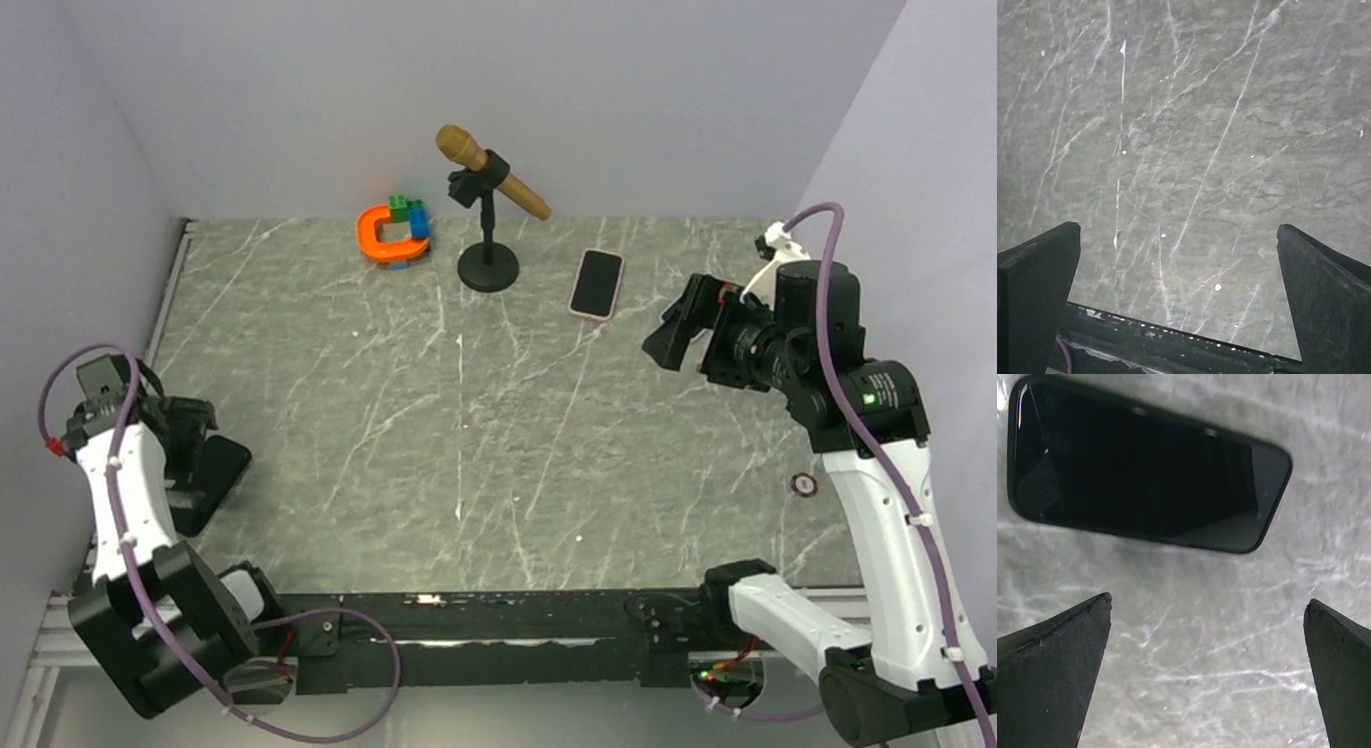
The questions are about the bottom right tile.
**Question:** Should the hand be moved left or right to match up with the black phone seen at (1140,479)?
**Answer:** Pretty sure it's left.

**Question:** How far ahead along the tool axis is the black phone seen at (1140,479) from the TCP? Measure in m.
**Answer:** That'd be 0.076m.

